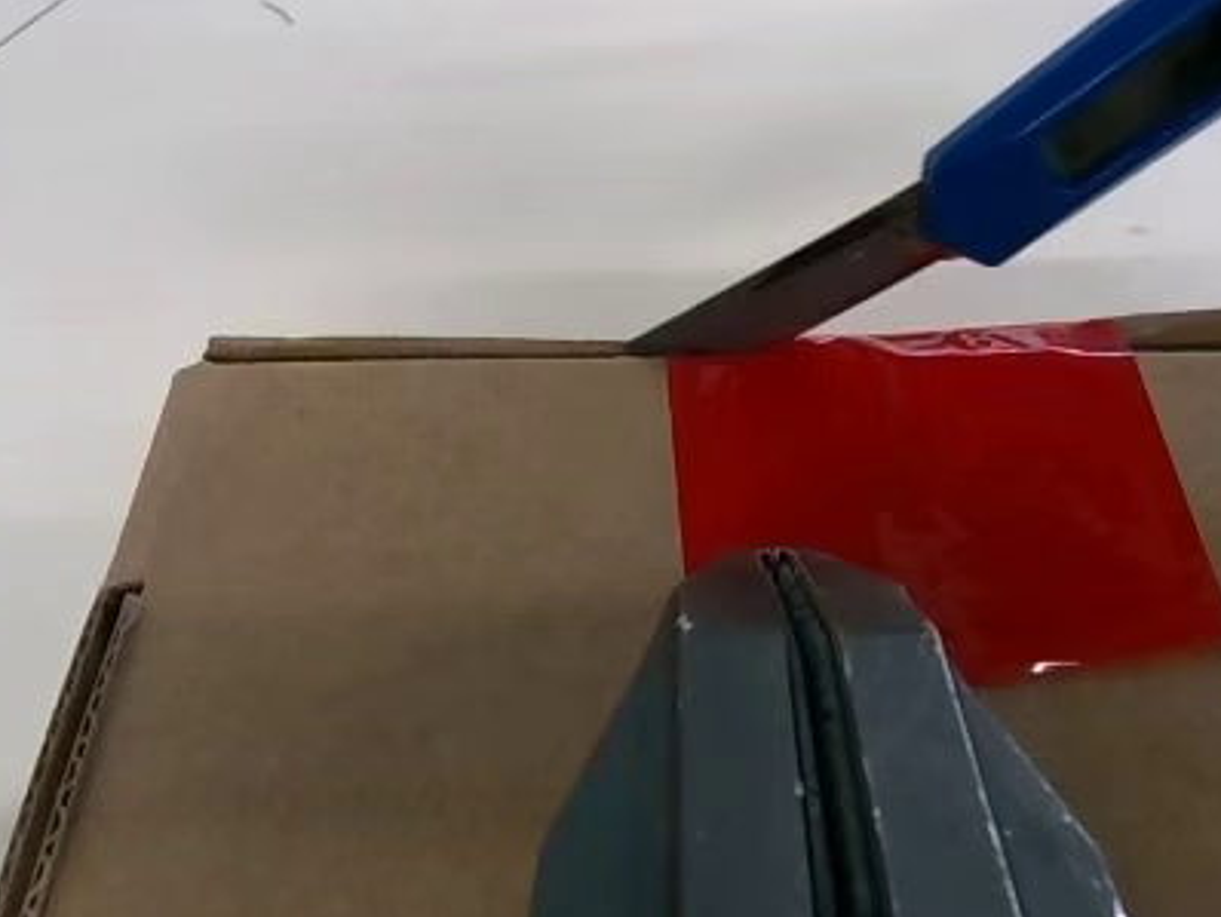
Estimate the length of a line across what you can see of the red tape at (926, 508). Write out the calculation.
Physical span ≈ 4.9 cm
Endpoints: (682, 523), (1181, 493)
Span in the image = √((1181 − 682)² + (523 − 493)²) = 500 px
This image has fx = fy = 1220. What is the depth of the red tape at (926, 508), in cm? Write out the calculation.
Depth = focal length × physical span ÷ span in the image = 1220 × 4.9 ÷ 500 = 12.0 cm
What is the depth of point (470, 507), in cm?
11.2
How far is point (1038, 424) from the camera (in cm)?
12.2
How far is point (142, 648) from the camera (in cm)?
10.2
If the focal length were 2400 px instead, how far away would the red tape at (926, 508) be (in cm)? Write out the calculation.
Depth = focal length × physical span ÷ span in the image = 2400 × 4.9 ÷ 500 = 23.5 cm
